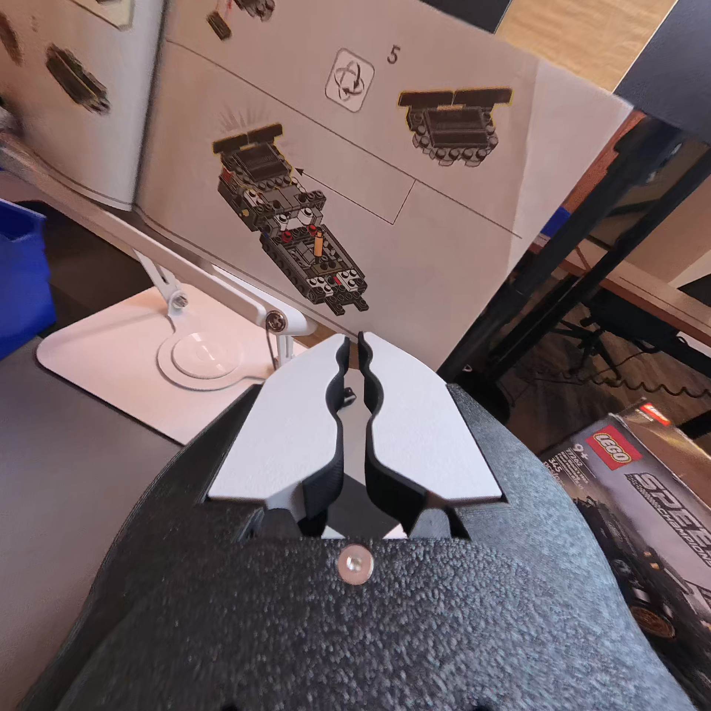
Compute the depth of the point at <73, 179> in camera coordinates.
about 14.9 cm
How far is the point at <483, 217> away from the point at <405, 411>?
about 8.4 cm
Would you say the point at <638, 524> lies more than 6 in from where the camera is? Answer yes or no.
yes
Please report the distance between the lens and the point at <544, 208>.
about 11.1 cm
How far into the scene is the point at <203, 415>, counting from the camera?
about 26.6 cm
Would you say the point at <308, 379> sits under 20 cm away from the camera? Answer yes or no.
yes
